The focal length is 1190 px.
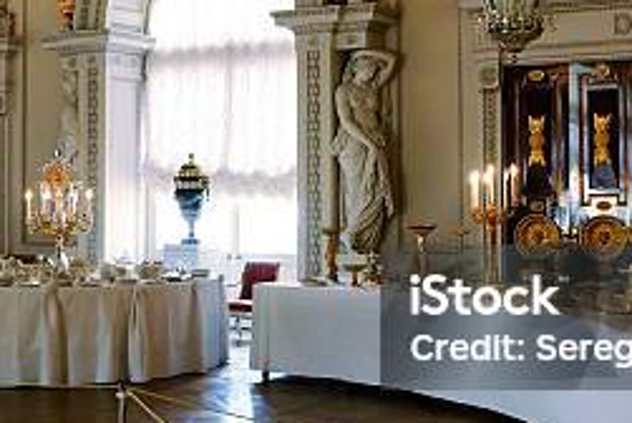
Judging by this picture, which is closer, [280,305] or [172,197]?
[280,305]

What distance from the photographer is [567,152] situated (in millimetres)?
9782

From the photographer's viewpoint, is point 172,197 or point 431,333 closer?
point 431,333

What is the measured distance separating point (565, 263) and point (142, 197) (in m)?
5.11

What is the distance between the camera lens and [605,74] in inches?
379

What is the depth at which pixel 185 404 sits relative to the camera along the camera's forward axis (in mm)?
7266

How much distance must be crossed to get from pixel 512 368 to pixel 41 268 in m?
3.78

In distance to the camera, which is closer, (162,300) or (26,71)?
(162,300)

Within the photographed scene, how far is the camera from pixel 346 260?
1054 centimetres

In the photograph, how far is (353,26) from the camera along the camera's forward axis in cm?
1051

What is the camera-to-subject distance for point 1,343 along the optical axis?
8534 mm

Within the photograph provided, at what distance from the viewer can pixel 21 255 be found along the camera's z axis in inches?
496

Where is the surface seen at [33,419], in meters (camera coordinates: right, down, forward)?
(-1.77, 1.30, 7.46)

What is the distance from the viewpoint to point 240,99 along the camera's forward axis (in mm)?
12701

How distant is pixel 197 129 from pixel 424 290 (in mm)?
5269

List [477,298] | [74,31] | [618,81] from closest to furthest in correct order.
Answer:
[477,298]
[618,81]
[74,31]

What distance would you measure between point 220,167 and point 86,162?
1.49 m

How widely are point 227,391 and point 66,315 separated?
50.5 inches

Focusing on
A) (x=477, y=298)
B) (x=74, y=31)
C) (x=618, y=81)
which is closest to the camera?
(x=477, y=298)

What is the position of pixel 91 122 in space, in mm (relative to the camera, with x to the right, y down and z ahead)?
(-2314, -921, 12191)

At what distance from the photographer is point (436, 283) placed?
8310 millimetres

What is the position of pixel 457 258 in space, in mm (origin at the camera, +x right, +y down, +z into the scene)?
(1168, 383, 10090)

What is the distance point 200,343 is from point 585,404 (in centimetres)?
385
